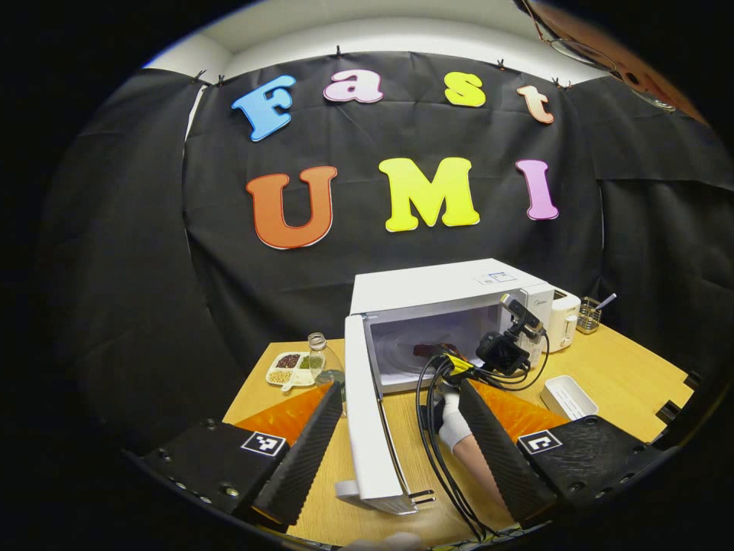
> Can you tell if the white tray near (568, 396) is closer to the camera than the microwave oven near (446, 321)? Return a boolean.
true
> Which of the two, the spot at pixel (351, 334) or the spot at pixel (355, 274), is further from the camera?
spot at pixel (355, 274)
> Quick one: depth of the spot at pixel (469, 191)? I need it in cm. Number only.
76.6
> Measure how far the microwave oven near (446, 321) and the white tray near (568, 396) are from each other. I need it in cm. Number only.
38.5
> Tell me the distance between the camera and the spot at pixel (544, 203). I need it in cm. Number only.
74.2
> Looking at this photo, what's the depth of the spot at pixel (304, 377)? I need it in cm. Number only.
52.8
> whether the spot at pixel (380, 373) is farther from the viewer than the spot at pixel (537, 197)
Return a boolean.
false
